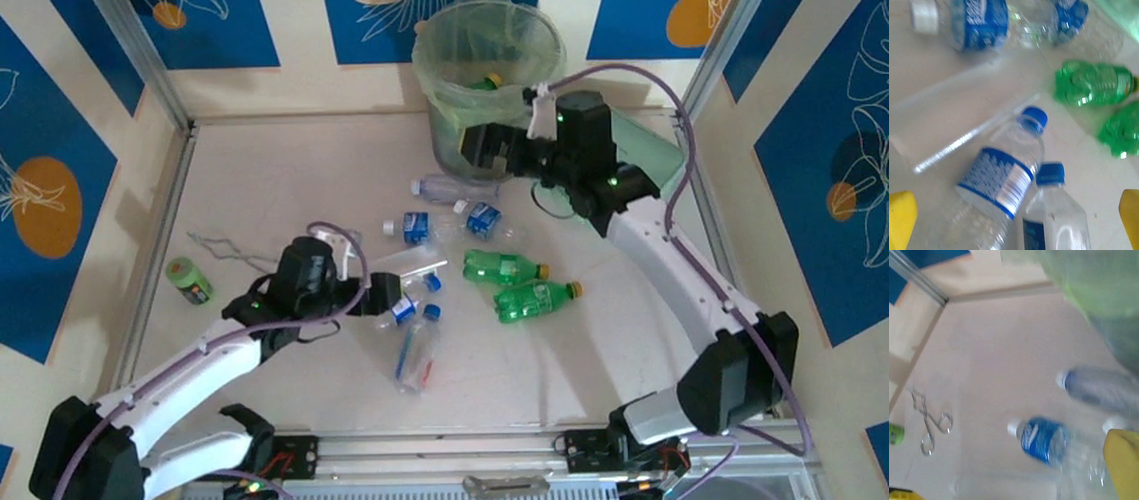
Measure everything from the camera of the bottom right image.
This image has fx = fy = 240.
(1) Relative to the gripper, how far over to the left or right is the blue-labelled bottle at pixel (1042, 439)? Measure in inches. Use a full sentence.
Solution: The TCP must translate sideways to align with the blue-labelled bottle at pixel (1042, 439), by 3.1 inches right.
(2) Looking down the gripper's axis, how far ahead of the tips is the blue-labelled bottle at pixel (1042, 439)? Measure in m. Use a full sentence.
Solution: Depth-wise, along the approach, the blue-labelled bottle at pixel (1042, 439) lies in front of the fingers by 0.175 meters.
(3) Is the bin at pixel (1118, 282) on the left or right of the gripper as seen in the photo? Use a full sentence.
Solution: In the photo, the bin at pixel (1118, 282) is found to the right of the gripper.
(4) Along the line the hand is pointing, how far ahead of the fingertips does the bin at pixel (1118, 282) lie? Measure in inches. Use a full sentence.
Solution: Ignoring sideways offset, the bin at pixel (1118, 282) is ahead of the fingertips along the approach axis by 3.8 inches.
